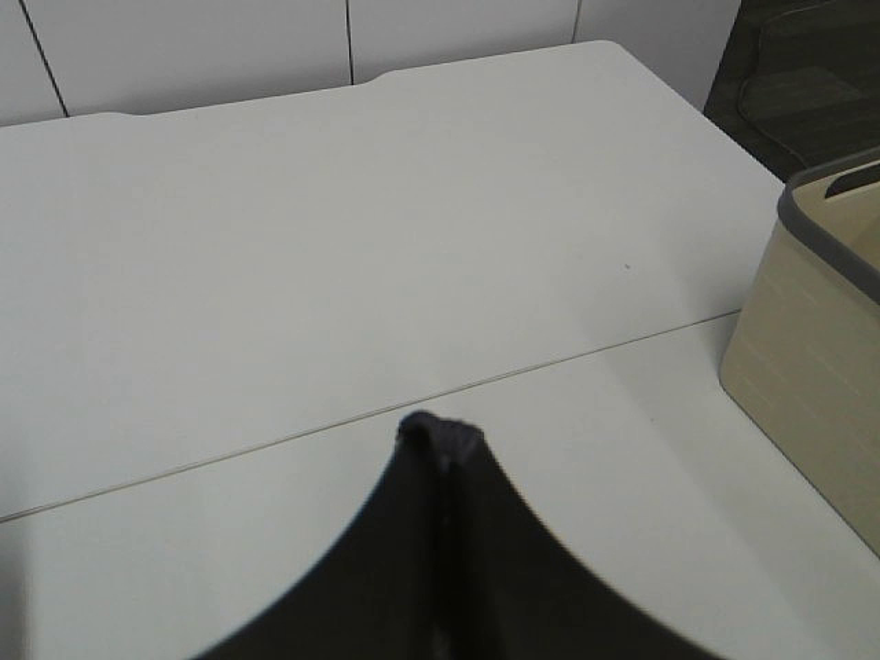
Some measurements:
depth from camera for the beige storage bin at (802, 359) 0.532 m
